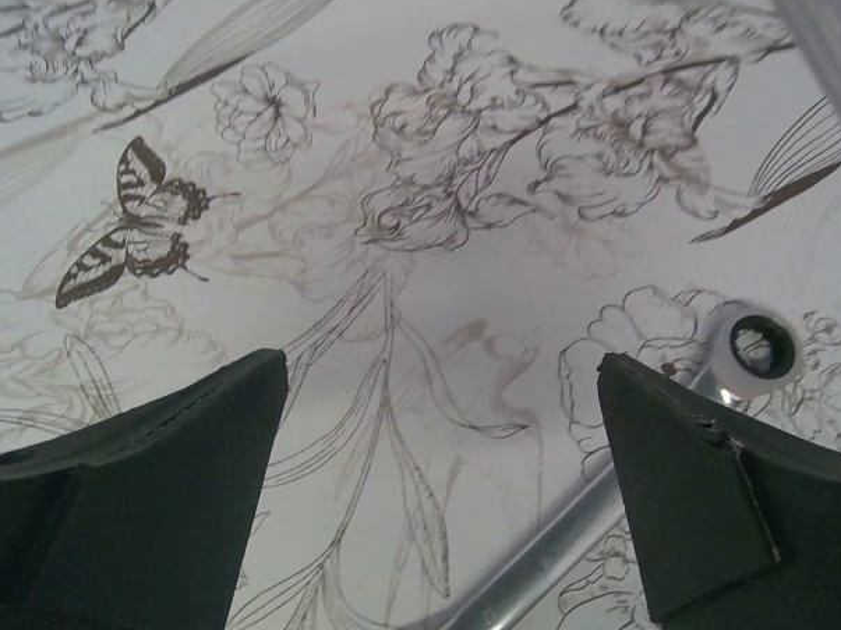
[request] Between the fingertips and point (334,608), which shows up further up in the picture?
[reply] In the picture, the fingertips appear further up.
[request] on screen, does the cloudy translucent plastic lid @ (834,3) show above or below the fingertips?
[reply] In the 2D image, the cloudy translucent plastic lid @ (834,3) is above the fingertips.
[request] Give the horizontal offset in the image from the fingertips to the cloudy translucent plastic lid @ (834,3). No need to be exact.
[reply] The TCP must translate sideways to align with the cloudy translucent plastic lid @ (834,3), by 24 centimetres right.
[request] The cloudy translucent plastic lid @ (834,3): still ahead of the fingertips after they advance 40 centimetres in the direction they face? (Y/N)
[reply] N
